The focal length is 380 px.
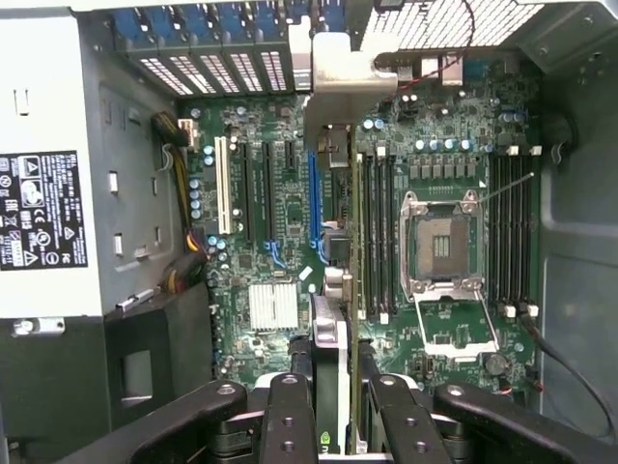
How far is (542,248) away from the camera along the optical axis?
348 millimetres

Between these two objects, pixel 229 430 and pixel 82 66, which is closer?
pixel 229 430

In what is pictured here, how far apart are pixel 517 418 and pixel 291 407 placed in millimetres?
53

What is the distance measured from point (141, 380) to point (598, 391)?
32.5cm

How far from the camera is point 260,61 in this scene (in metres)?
0.264

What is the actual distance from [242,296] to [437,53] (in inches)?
10.65

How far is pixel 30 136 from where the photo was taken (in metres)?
0.205

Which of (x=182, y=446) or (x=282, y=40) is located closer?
(x=182, y=446)

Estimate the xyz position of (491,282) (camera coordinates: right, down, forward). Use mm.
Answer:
(170, 43, 351)

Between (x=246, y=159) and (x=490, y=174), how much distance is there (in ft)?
0.728

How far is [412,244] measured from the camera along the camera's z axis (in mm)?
352

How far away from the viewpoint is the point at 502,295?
351mm

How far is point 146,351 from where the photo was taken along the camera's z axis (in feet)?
0.771

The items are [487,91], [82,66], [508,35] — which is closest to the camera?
[82,66]

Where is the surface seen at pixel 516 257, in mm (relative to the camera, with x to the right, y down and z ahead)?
(193, 19, 351)

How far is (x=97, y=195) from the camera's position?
0.213 m

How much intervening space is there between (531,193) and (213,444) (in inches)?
13.95

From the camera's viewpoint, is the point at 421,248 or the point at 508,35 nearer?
the point at 508,35

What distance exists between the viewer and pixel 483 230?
35.2 centimetres

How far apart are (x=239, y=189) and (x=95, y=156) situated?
15.0 centimetres

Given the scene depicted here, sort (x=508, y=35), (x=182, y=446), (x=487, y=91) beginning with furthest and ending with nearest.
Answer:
(x=487, y=91) → (x=508, y=35) → (x=182, y=446)

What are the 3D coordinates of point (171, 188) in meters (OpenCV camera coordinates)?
(-0.118, -0.042, 0.329)

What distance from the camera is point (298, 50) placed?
249mm
